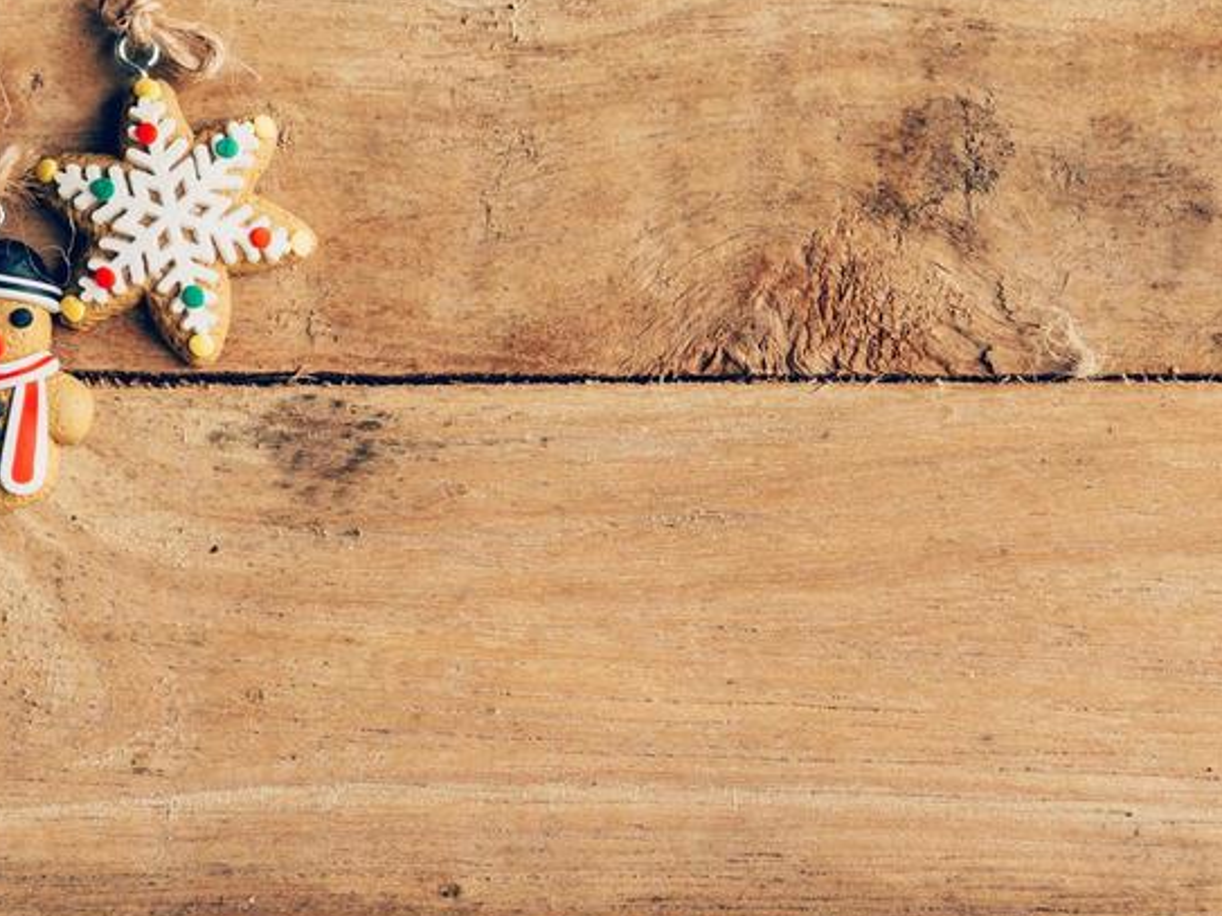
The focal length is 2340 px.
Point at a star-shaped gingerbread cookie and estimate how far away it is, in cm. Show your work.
Location: (172, 219)
Endpoints: (165, 340), (172, 88)
Apparent span = sqrt((172 - 165)^2 + (340 - 88)^2) = 252 px
True span ≈ 3.5 cm
Distance from the camera = focal length * true span / apparent span = 2340 * 3.5 / 252 = 32.5 cm
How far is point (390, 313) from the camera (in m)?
0.339
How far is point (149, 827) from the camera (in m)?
0.339
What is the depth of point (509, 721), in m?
0.340
